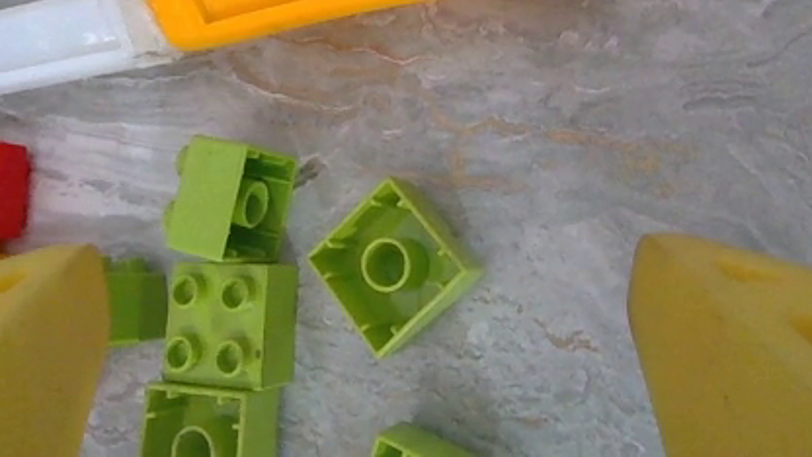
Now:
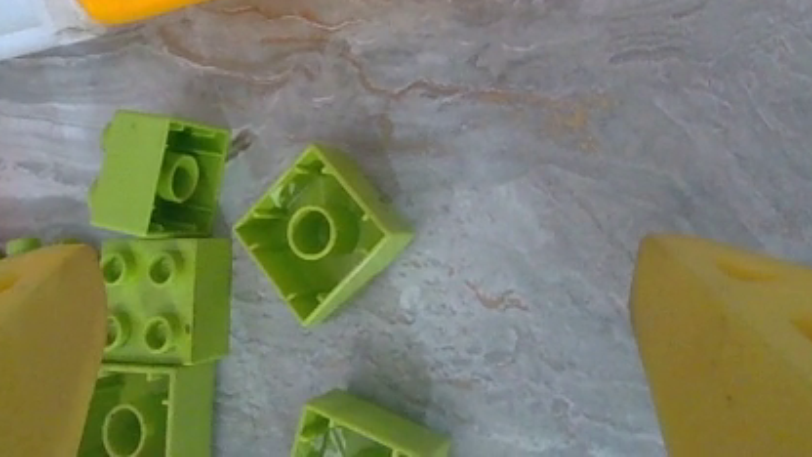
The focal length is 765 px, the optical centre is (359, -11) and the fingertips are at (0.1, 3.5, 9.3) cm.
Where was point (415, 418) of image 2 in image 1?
[481, 454]
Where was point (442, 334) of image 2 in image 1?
[510, 371]
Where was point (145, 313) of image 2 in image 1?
[216, 336]
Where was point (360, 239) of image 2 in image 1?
[431, 273]
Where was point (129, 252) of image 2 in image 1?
[200, 275]
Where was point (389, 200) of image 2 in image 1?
[459, 235]
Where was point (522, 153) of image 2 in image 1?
[593, 194]
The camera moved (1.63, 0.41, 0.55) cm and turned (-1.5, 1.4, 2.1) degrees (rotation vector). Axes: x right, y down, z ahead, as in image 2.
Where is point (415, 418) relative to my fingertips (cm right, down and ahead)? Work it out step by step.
Same point in image 1: (481, 454)
Lens distortion: small
Corrected for the turn = (481, 454) rotated by (1.5, -1.4, -2.1) degrees = (476, 421)
Parallax in x = 476 - 415 = 61 px
Pixels from centre = 476 - 359 = 117 px
Depth = (focal length * move right - pixels from centre * move ahead) / parallax = (765 * 1.63 - 117 * 0.55) / 61 = (1246.95 - 64.35) / 61 = 1182.6 / 61 = 19.4 cm
Right of the camera ≈ 1.4 cm
Down from the camera ≈ 11.0 cm
Offset = (right, down, depth) - fingertips = (1.4, 11.0, 19.4) - (0.1, 3.5, 9.3) = (1.3, 7.5, 10.1) cm
Between the fingers? no
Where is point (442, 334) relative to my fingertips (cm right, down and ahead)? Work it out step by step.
Same point in image 1: (510, 371)
Lens distortion: small
Corrected for the turn = (510, 371) rotated by (1.5, -1.4, -2.1) degrees = (502, 339)
Parallax in x = 502 - 442 = 60 px
Pixels from centre = 502 - 359 = 143 px
Depth = (focal length * move right - pixels from centre * move ahead) / parallax = (765 * 1.63 - 143 * 0.55) / 60 = (1246.95 - 78.65) / 60 = 1168.3 / 60 = 19.5 cm
Right of the camera = (x - centre x) * depth / focal length = (442 - 359) * 19.5 / 765 = 2.1 cm
Down from the camera = (y - centre y) * depth / focal length = (334 - (-11)) * 19.5 / 765 = 8.8 cm
Offset = (right, down, depth) - fingertips = (2.1, 8.8, 19.5) - (0.1, 3.5, 9.3) = (2.0, 5.3, 10.2) cm
Between the fingers? no
